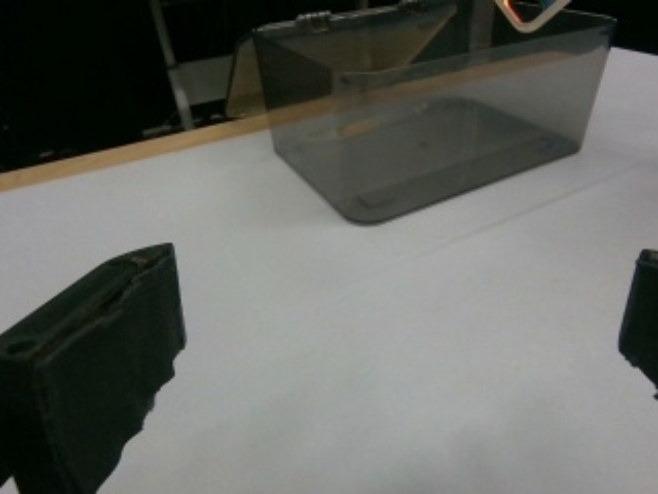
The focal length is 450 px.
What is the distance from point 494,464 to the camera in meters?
0.16

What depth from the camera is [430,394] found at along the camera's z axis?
0.19 m

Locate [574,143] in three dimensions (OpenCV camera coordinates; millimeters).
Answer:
(198, -84, 346)

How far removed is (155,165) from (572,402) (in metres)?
0.36

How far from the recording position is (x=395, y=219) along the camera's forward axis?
0.30 metres

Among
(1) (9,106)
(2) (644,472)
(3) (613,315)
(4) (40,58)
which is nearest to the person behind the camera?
(2) (644,472)

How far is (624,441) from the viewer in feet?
0.54

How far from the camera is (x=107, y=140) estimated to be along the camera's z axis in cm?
170.4

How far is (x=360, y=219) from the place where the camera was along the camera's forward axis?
11.50 inches

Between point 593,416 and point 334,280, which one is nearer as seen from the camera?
point 593,416

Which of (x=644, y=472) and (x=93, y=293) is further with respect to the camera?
(x=644, y=472)

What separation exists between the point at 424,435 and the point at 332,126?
0.579ft

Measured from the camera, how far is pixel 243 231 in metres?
0.30

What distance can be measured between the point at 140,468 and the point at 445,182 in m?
0.24

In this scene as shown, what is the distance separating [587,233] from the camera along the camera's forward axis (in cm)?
27.0

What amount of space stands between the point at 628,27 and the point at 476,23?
0.63m

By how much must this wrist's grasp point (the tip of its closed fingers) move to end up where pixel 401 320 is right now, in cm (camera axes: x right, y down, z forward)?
(2.0, 2.9, 11.3)

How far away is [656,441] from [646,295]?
128 mm

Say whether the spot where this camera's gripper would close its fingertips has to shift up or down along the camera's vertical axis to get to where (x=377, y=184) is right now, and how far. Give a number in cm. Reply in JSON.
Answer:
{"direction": "up", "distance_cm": 4.7}

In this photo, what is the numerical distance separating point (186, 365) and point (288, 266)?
82 millimetres

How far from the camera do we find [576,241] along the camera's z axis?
263 mm

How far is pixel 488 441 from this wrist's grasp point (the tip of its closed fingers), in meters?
0.10

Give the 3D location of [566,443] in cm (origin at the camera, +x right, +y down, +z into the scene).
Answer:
(9.2, 7.6, 16.6)

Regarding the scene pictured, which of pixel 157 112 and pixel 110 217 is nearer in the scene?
pixel 110 217

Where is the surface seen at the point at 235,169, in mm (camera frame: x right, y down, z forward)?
(-77, -64, 377)

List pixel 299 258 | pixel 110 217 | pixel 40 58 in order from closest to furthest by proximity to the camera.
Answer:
pixel 299 258
pixel 110 217
pixel 40 58

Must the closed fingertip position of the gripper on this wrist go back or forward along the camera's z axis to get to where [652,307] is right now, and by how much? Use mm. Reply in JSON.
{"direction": "back", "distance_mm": 37}
